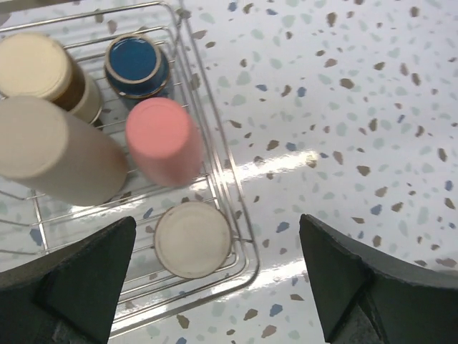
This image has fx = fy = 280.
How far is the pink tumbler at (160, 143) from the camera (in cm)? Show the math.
Real size ≈ 5.9 cm
Opposite edges: (132, 156), (197, 128)
Apparent size = √((197 − 132)² + (156 − 128)²) = 71 px
Depth = focal length × real size / apparent size = 280 × 5.9 / 71 = 23.3 cm
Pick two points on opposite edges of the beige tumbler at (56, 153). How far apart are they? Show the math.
Real size ≈ 6.3 cm
Opposite edges: (42, 191), (72, 116)
Apparent size = √((72 − 42)² + (191 − 116)²) = 81 px
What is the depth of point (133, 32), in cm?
37.2
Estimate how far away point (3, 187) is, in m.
0.328
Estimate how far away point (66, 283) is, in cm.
8.5
